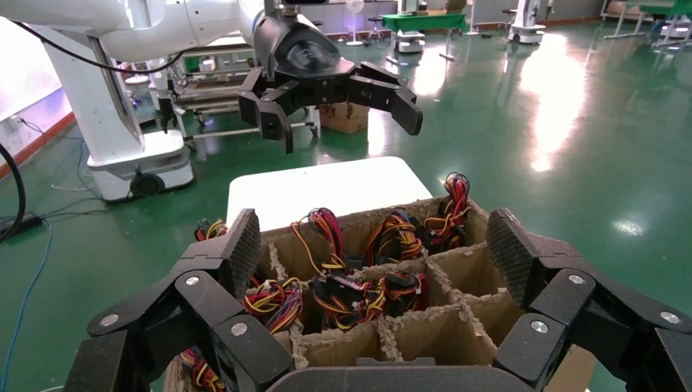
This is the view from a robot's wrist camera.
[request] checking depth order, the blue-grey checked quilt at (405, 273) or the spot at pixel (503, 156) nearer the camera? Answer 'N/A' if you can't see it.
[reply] N/A
